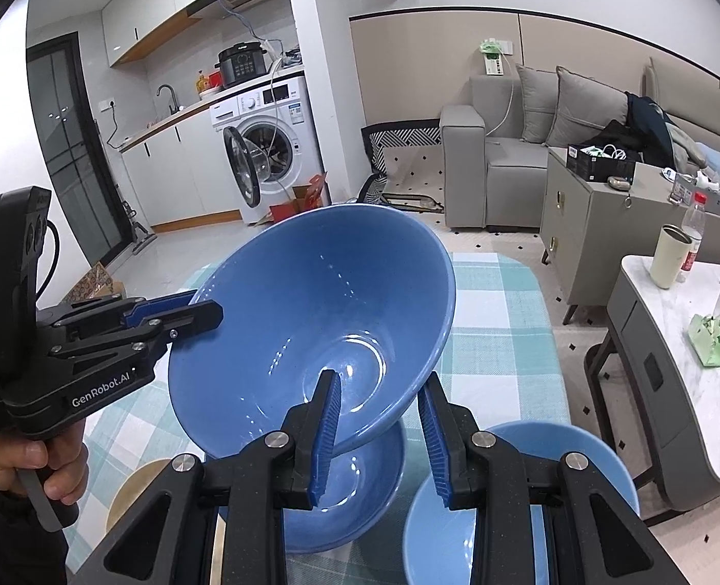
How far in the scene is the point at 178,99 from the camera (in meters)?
1.937

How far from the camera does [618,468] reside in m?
0.137

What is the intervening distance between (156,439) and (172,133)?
2133 mm

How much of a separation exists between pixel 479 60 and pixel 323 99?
97.2cm

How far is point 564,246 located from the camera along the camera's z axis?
0.813 meters

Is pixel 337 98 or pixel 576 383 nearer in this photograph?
pixel 576 383

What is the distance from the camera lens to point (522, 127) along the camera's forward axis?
4.734 ft

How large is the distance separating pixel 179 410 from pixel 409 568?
158 mm

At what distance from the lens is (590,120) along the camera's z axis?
1031mm

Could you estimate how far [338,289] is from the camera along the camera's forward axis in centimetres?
21.4

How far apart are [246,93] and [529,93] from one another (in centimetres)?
149.6

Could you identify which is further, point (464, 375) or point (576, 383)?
point (576, 383)

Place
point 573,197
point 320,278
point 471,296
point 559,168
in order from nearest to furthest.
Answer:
point 320,278 → point 471,296 → point 573,197 → point 559,168

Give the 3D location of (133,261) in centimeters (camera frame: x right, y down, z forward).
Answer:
(-183.6, -26.7, 204.2)

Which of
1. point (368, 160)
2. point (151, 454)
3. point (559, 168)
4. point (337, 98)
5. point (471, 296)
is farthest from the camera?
point (368, 160)

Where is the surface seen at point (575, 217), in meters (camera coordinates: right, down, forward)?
(0.596, -0.216, 0.711)

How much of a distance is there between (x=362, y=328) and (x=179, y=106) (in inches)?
111.53

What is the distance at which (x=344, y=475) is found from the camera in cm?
22.3

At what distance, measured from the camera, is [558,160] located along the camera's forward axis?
0.799 metres

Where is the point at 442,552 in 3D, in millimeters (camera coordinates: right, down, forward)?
(57, 188, 163)

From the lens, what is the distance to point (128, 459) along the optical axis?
0.968ft

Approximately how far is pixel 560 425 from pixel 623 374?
824 millimetres

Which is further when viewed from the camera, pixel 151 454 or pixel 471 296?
pixel 471 296
